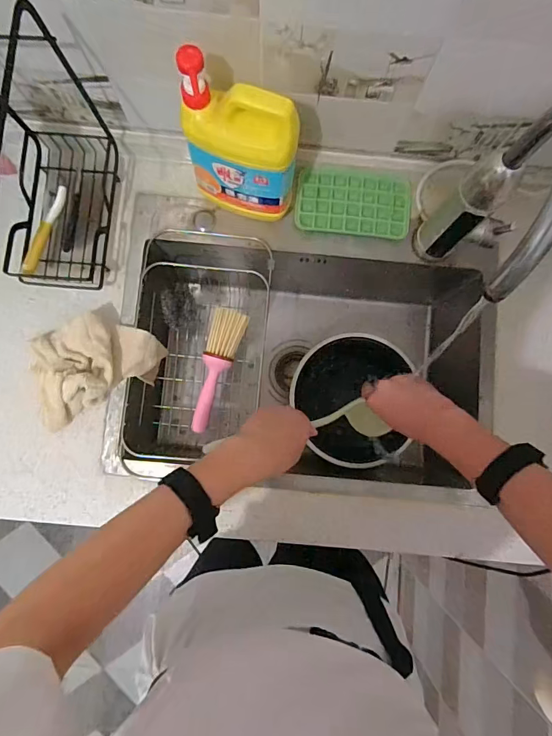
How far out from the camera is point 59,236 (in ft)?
2.122

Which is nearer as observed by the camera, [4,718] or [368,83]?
[4,718]

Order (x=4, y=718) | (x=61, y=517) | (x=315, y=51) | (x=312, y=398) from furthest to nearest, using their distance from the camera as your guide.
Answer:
(x=312, y=398) > (x=61, y=517) > (x=315, y=51) > (x=4, y=718)

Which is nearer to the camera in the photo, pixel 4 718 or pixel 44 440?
pixel 4 718

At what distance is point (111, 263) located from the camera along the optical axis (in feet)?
2.228

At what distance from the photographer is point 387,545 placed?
0.654 metres

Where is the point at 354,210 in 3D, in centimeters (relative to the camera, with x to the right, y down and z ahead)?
(12.6, -25.3, 68.5)

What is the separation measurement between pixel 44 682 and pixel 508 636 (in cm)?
81.2

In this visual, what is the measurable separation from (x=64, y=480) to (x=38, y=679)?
1.347ft

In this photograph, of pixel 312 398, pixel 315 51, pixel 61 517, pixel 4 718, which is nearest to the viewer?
pixel 4 718

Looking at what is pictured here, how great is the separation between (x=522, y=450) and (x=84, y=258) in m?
0.639

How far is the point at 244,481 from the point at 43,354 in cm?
40.3

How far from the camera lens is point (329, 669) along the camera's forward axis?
383 millimetres

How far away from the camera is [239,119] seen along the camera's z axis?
0.499 metres

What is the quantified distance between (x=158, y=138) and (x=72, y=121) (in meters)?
0.125

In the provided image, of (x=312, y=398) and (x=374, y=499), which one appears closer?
(x=374, y=499)

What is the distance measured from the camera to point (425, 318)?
85.7cm

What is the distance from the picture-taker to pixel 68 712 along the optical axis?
0.262 metres

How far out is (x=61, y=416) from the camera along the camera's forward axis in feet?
2.045

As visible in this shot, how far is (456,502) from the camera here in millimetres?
649

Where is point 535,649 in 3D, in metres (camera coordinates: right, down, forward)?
(0.426, 0.461, 0.700)

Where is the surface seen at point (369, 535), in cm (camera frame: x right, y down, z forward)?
(14.5, 25.8, 65.8)

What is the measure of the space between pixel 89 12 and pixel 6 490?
27.60 inches
